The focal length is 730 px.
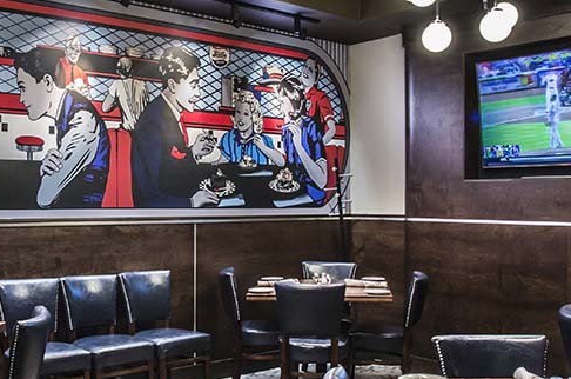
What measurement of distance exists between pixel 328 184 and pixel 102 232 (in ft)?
8.66

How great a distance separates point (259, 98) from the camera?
6.83 metres

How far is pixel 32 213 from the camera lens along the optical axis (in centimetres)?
517

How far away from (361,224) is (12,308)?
377 centimetres

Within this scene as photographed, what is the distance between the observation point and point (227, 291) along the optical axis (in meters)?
5.70

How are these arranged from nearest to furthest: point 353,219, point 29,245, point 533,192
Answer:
point 29,245 < point 533,192 < point 353,219

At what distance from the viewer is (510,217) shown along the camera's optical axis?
6463 millimetres

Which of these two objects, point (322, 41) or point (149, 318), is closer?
point (149, 318)

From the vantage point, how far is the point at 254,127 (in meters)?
6.78

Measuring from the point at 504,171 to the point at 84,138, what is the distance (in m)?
3.53

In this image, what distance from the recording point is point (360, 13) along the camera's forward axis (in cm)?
688

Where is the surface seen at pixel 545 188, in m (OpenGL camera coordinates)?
(2.03, 0.00, -6.26)

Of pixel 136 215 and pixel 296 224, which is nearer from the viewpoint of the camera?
pixel 136 215

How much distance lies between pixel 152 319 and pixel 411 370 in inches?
96.1

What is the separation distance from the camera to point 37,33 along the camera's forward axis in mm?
5221

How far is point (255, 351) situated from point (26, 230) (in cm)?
245

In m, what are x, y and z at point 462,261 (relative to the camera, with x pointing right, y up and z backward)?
(1.51, -0.64, -6.76)

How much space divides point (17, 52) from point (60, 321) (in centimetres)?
198

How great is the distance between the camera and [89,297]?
17.0 feet

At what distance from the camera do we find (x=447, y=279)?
270 inches

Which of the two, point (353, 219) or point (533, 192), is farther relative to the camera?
point (353, 219)

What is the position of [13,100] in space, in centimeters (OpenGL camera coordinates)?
(-196, 64, -506)

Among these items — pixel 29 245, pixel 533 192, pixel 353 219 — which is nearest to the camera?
pixel 29 245
